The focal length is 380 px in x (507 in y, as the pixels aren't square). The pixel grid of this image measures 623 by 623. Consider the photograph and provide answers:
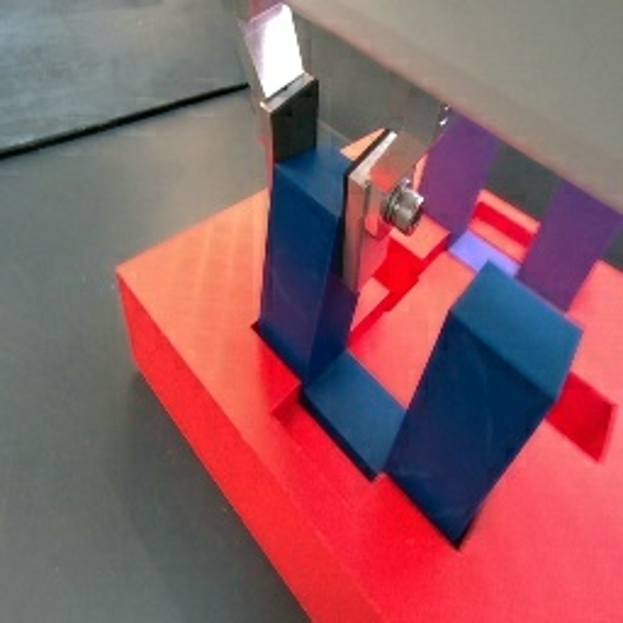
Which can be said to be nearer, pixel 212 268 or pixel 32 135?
pixel 212 268

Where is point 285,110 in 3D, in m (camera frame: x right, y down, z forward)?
(-0.006, -0.050, 0.125)

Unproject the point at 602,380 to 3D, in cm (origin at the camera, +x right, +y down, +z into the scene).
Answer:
(14.1, 2.5, 17.8)

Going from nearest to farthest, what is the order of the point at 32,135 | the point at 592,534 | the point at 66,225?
the point at 592,534, the point at 66,225, the point at 32,135

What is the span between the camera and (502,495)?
0.14 m

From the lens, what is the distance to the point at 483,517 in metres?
0.13

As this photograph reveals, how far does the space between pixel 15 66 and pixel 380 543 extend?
0.40 m

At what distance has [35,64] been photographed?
330mm

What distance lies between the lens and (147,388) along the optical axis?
0.21m

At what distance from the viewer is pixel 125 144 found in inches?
13.88

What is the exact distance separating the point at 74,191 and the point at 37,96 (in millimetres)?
88

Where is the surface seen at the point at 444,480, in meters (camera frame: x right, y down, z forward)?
(0.045, 0.041, 0.122)

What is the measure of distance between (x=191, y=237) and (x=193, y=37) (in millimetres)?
309

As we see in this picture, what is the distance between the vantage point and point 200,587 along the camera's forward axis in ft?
0.51

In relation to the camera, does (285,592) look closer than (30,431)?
Yes

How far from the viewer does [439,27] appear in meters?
0.07

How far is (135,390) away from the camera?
206 mm

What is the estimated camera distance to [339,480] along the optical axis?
145 mm

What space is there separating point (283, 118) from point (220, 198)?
210 millimetres

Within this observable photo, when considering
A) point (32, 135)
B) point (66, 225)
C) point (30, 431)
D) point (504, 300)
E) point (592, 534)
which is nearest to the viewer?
point (504, 300)

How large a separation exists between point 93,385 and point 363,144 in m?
0.22

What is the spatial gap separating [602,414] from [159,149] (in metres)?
0.36

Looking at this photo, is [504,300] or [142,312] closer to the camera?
[504,300]
